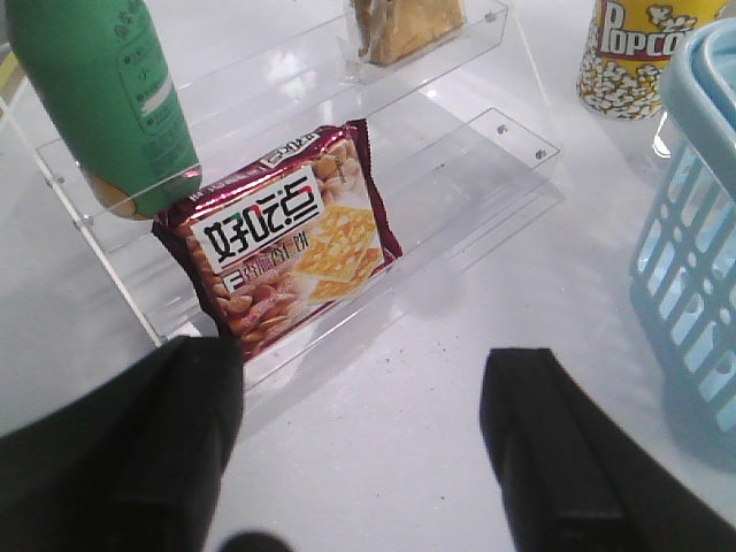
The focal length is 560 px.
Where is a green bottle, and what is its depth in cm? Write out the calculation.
Pixel: (90, 54)
Edge pixels: (51, 117), (170, 78)
Size in pixels = √((170 − 51)² + (117 − 78)²) = 125 px
Physical size ≈ 6.2 cm
Distance = focal length × physical size / size in pixels = 560 × 6.2 / 125 = 27.8 cm
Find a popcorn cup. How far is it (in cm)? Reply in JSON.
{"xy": [635, 35], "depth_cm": 47.5}
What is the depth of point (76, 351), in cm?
40.4
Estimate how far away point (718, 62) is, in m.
0.312
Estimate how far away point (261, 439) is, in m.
0.361
